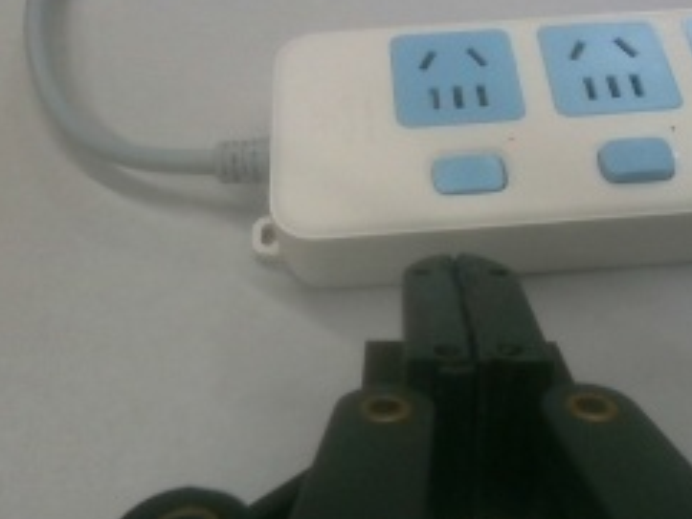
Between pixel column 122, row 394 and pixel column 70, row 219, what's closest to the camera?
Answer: pixel column 122, row 394
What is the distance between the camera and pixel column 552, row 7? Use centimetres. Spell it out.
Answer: twenty-two centimetres
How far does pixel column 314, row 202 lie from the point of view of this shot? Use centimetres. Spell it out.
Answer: fifteen centimetres
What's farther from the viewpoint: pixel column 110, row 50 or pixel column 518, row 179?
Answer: pixel column 110, row 50
